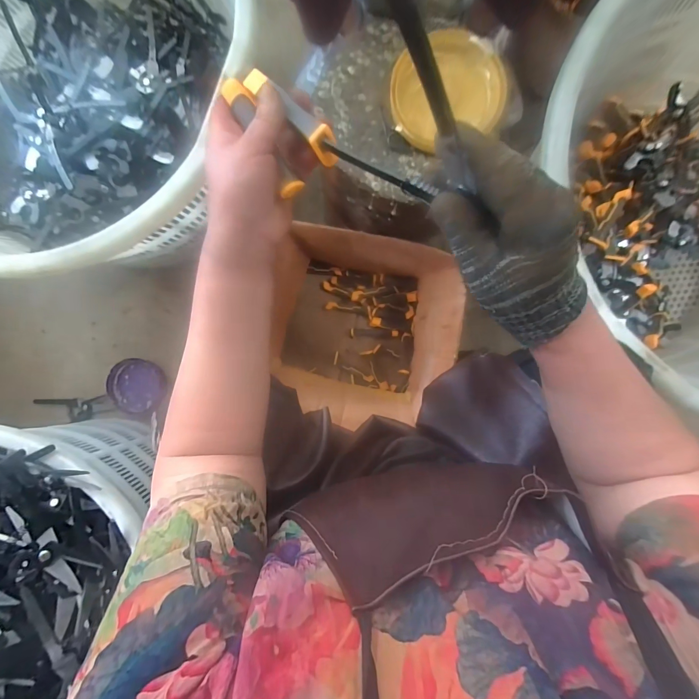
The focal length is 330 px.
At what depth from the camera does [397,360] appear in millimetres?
695

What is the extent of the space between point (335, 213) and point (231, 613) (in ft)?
1.754

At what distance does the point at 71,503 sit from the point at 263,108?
1.788ft

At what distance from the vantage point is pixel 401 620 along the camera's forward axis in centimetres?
19.3

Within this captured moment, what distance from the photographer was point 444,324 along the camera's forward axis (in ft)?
1.830

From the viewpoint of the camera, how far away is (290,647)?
6.71 inches

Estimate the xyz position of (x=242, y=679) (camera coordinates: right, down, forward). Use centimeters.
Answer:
(-4.8, 14.9, 14.7)

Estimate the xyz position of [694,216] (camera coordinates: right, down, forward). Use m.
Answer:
(0.662, -0.254, 0.626)

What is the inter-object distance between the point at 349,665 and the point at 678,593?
0.190 metres

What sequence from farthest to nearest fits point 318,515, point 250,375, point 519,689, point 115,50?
point 115,50, point 250,375, point 318,515, point 519,689

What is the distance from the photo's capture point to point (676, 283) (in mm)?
705

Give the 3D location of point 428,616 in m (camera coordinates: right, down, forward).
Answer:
(0.047, 0.158, 0.193)

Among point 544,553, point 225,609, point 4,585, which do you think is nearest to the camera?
point 225,609

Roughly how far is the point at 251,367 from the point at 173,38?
71.2 cm

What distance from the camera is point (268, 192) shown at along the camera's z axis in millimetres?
261

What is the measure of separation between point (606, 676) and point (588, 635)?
0.047 ft

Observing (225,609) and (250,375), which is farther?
(250,375)

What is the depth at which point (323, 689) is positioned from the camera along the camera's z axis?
156 millimetres

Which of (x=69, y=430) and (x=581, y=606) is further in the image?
(x=69, y=430)

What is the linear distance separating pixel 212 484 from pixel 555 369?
0.907 ft

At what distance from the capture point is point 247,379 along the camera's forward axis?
295 mm

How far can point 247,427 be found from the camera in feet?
0.997

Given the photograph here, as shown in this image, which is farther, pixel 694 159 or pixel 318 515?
pixel 694 159
